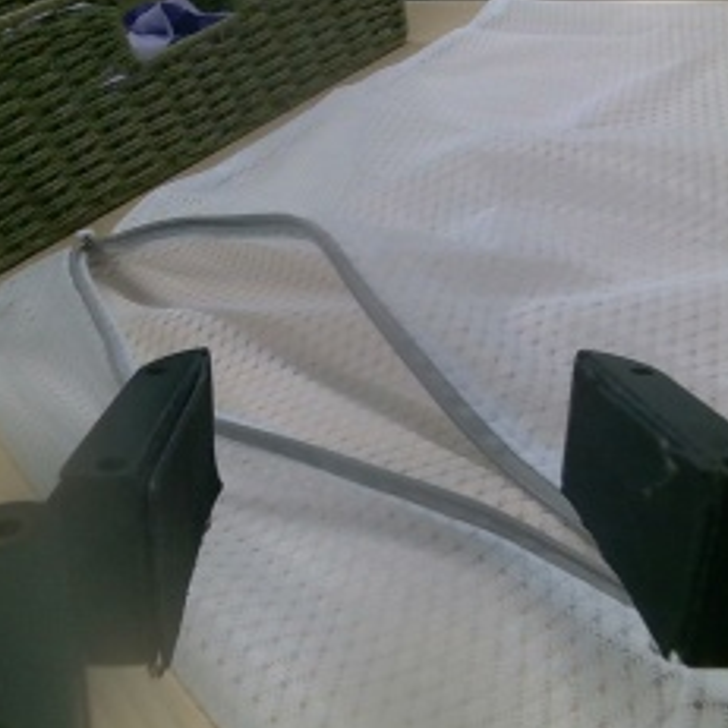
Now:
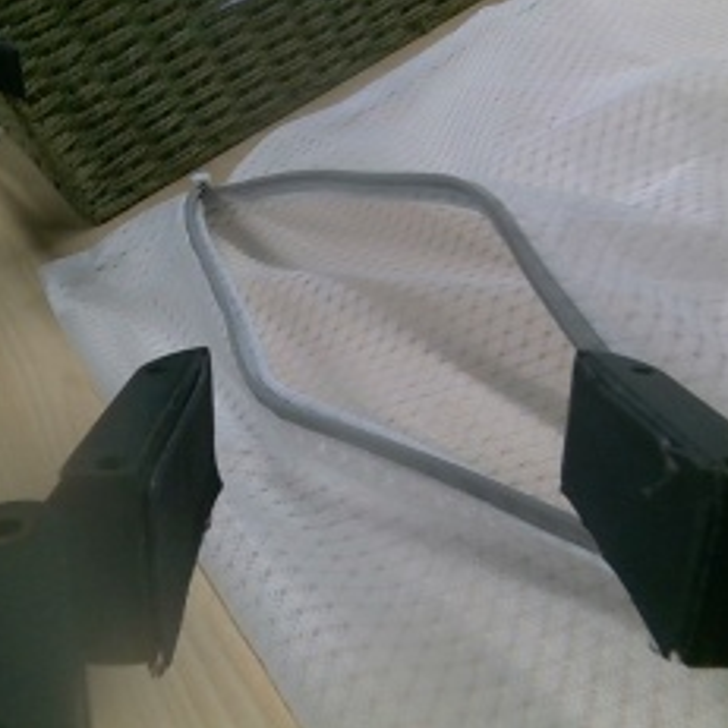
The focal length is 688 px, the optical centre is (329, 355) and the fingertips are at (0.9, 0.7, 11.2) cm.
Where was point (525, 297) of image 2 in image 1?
[358, 316]
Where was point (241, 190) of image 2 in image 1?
[121, 241]
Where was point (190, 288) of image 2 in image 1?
[76, 329]
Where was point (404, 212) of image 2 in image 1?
[266, 256]
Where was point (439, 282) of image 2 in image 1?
[292, 308]
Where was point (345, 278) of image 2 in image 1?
[213, 311]
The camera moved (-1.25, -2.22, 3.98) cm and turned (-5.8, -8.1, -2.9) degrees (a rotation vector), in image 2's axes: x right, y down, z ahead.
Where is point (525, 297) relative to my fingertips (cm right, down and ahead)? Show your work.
Match in image 1: (358, 316)
Lens distortion: small
Corrected for the turn = (358, 316) rotated by (5.8, 8.1, 2.9) degrees = (461, 248)
Parallax in x = 461 − 525 = -64 px
Pixels from centre = 461 − 329 = 132 px
Depth = (focal length × move right − pixels from centre × move ahead) / parallax = (688 × (-1.25) − 132 × 3.98) / (-64) = (-860 − 525.36) / (-64) = -1385.36 / (-64) = 21.6 cm
Right of the camera = (x − centre x) × depth / focal length = (525 − 329) × 21.6 / 688 = 6.2 cm
Down from the camera = (y − centre y) × depth / focal length = (297 − 355) × 21.6 / 688 = -1.8 cm
Offset = (right, down, depth) − fingertips = (6.2, -1.8, 21.6) − (0.9, 0.7, 11.2) = (5.3, -2.5, 10.4) cm
If I closed now, would that point be between the fingertips? no
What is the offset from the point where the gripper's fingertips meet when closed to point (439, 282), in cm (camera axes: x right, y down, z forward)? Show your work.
Match in image 1: (292, 308)
Lens distortion: small
Corrected for the turn = (292, 308) rotated by (5.8, 8.1, 2.9) degrees = (394, 238)
Parallax in x = 394 − 439 = -45 px
Pixels from centre = 394 − 329 = 65 px
Depth = (focal length × move right − pixels from centre × move ahead) / parallax = (688 × (-1.25) − 65 × 3.98) / (-45) = (-860 − 258.7) / (-45) = -1118.7 / (-45) = 24.9 cm
Right of the camera = (x − centre x) × depth / focal length = (439 − 329) × 24.9 / 688 = 4.0 cm
Down from the camera = (y − centre y) × depth / focal length = (282 − 355) × 24.9 / 688 = -2.6 cm
Offset = (right, down, depth) − fingertips = (4.0, -2.6, 24.9) − (0.9, 0.7, 11.2) = (3.1, -3.3, 13.7) cm
If I closed now, would that point be between the fingertips? no
